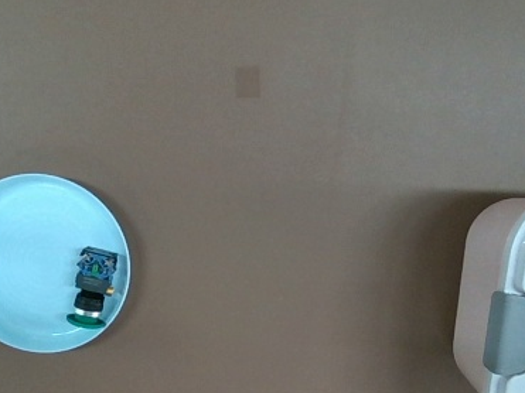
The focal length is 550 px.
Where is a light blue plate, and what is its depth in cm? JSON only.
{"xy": [21, 233], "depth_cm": 56.1}
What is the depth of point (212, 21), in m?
0.52
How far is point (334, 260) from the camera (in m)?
0.56
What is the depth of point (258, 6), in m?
0.52
